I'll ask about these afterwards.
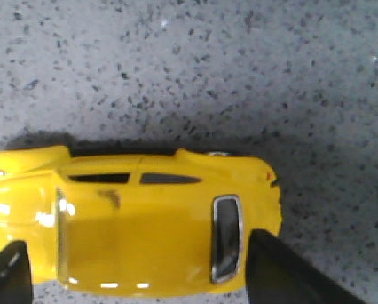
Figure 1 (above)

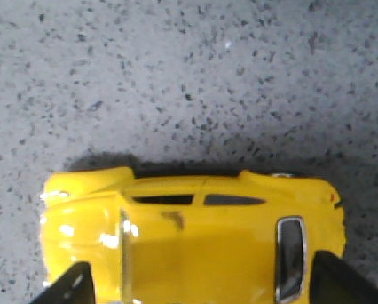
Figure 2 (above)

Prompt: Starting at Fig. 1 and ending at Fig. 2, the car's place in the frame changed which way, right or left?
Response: right

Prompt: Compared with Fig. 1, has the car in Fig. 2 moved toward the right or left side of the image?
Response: right

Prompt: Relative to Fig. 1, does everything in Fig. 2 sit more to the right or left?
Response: right

